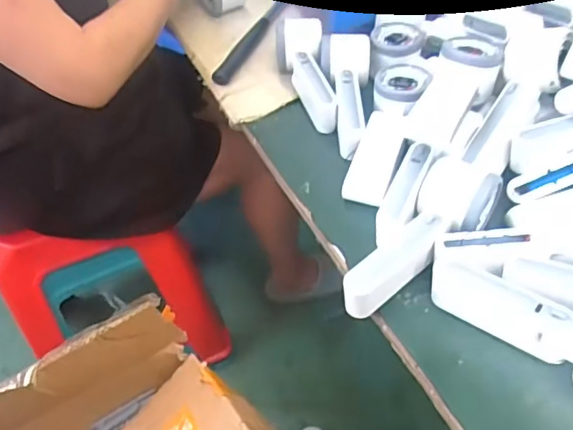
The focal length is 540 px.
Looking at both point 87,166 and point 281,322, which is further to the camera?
point 281,322

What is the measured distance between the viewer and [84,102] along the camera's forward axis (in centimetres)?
61.0

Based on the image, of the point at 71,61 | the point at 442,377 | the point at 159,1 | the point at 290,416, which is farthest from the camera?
the point at 290,416

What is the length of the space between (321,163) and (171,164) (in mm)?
314

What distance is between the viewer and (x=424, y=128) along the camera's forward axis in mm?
519

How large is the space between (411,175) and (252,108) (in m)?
0.235

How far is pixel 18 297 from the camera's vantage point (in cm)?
83.6

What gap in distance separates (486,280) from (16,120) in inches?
21.10

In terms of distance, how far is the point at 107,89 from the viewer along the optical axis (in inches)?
24.35

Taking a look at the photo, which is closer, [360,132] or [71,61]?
[360,132]

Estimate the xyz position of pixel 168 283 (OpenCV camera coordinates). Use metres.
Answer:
(-0.205, 0.119, 0.942)

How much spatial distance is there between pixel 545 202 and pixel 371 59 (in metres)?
0.247

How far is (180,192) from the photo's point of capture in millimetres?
839

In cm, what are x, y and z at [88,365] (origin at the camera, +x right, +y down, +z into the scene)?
(-20.6, 15.6, 56.3)

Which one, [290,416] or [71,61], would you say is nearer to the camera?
[71,61]

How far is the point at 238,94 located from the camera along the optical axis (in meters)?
0.650

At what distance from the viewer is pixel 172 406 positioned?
0.629 metres

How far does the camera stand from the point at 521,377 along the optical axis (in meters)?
0.380

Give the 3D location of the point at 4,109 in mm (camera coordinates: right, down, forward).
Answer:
(-320, -120, 613)

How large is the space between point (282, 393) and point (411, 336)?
831 millimetres

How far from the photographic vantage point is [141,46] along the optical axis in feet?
2.099

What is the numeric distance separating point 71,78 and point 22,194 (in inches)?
7.92

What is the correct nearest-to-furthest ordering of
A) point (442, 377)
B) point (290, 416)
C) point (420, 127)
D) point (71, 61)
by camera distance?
point (442, 377), point (420, 127), point (71, 61), point (290, 416)
